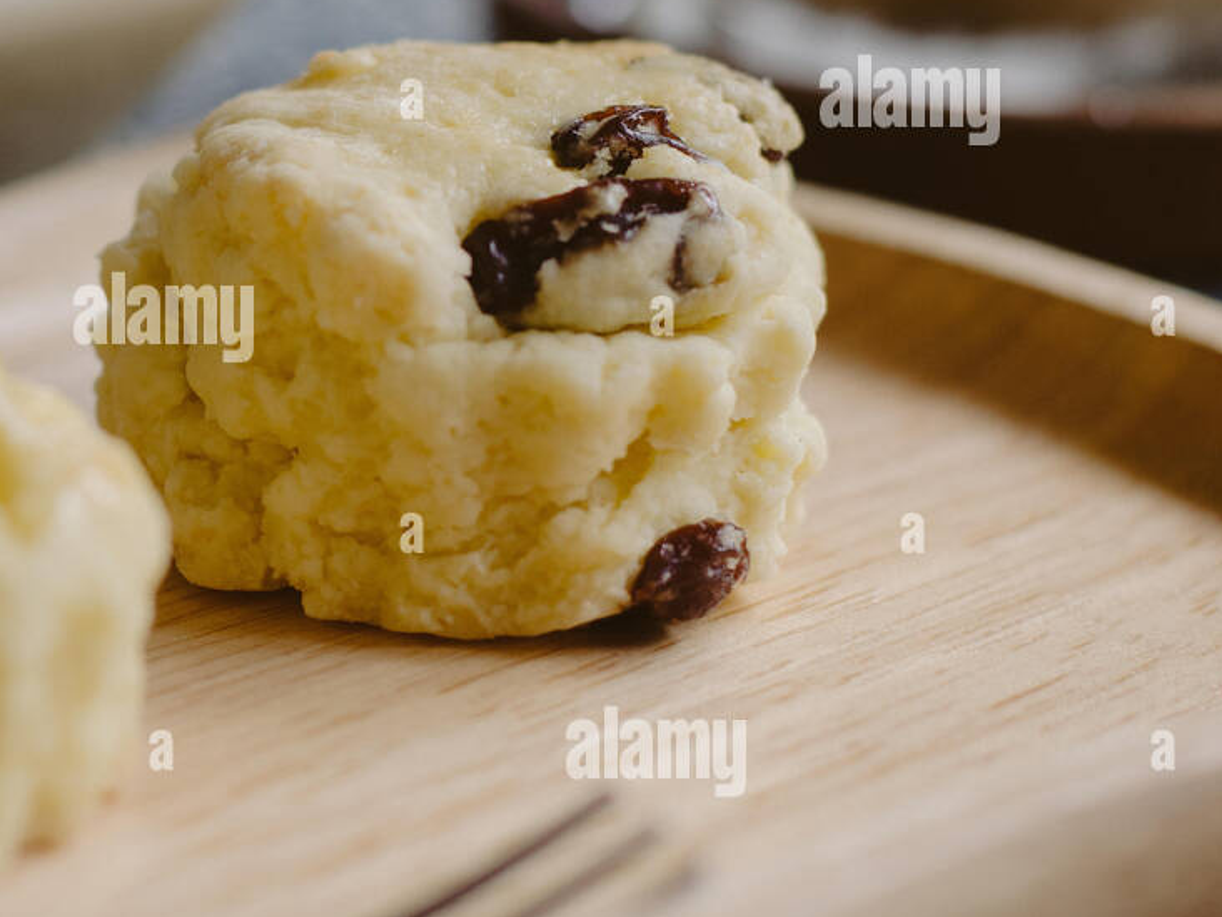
Need to know how long the raisin at 570,234 is before moving on. 1.8 cm
